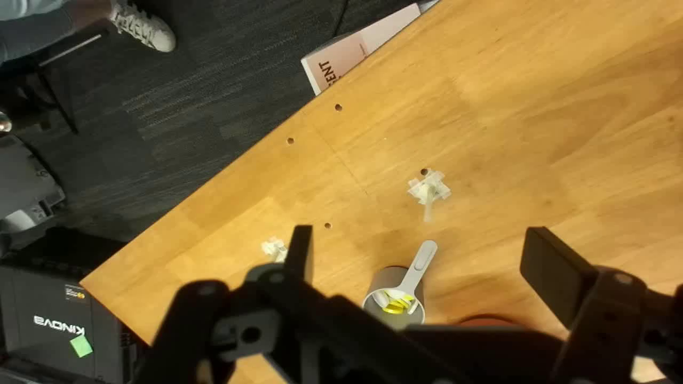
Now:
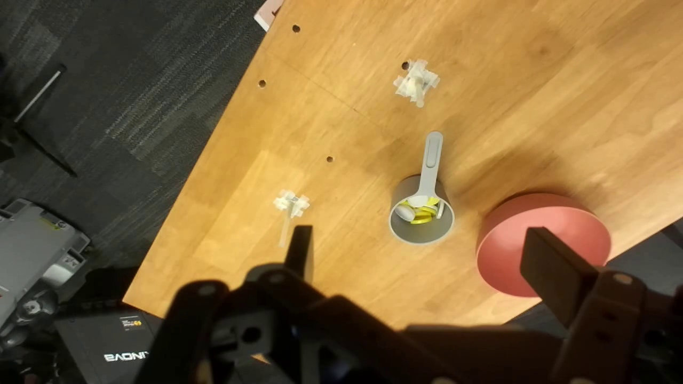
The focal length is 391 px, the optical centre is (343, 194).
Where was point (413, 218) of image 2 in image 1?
[386, 306]
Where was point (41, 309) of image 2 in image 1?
out of view
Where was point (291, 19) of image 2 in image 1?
[337, 98]
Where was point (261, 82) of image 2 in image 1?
[290, 139]
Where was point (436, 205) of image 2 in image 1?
[411, 301]
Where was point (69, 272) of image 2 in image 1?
[33, 222]
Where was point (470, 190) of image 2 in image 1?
[446, 296]
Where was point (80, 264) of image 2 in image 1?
[46, 217]
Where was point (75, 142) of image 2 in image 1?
[89, 102]
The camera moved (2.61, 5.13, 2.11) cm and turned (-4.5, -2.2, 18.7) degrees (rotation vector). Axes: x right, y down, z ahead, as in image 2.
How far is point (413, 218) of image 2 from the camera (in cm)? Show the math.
Match in image 1: (386, 306)
Lens distortion: small
Corrected for the turn = (386, 306) rotated by (4.5, 2.2, -18.7) degrees = (429, 253)
Shift in y = 253 − 218 = 35 px
Pixels from centre = 253 − 194 = 59 px
Depth = (focal length × move down − pixels from centre × move ahead) ÷ shift = (391 × 5.13 − 59 × 2.11) ÷ 35 = (2005.83 − 124.49) ÷ 35 = 1881.34 ÷ 35 = 53.8 cm
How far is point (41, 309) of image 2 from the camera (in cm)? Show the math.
Match in image 1: out of view, so can't triangulate
Depth by eye ≈ 161.8 cm
